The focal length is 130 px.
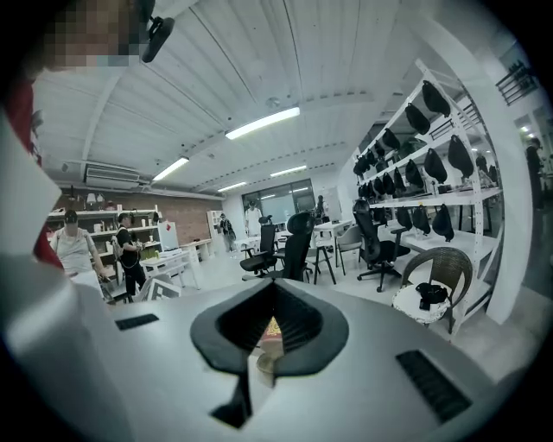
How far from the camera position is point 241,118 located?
1902 mm

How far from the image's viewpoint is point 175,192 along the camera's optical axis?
3.720m

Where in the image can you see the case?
(267, 357)

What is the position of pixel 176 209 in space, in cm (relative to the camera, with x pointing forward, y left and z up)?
(394.9, 351.7, 25.4)

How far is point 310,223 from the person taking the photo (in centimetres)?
104.5

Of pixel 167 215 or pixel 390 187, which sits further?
pixel 167 215

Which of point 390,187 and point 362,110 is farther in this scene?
point 362,110

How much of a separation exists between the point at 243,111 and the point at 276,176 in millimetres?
2761

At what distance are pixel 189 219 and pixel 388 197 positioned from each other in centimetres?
569.4

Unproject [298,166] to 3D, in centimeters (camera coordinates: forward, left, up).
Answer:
(394.1, -69.6, 159.5)

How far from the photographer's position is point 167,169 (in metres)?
2.173

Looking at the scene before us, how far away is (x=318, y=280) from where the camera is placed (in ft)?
6.387

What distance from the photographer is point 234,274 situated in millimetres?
2811

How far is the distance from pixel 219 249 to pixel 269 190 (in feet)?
9.775

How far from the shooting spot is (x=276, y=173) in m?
4.099

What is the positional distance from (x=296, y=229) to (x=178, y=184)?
184.65 inches

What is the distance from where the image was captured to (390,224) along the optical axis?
1491 mm

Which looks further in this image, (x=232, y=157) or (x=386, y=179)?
(x=232, y=157)
